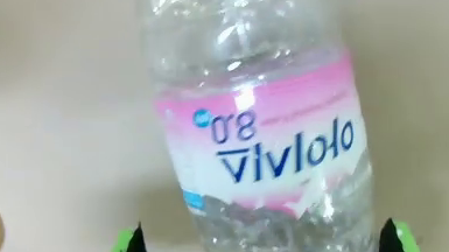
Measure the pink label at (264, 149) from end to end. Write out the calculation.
Actual size ≈ 5.2 cm
Edges: (176, 170), (364, 127)
Size in the image = √((364 - 176)² + (170 - 127)²) = 193 px
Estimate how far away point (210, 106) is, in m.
0.102
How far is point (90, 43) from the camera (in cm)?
14.7
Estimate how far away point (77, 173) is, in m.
0.162
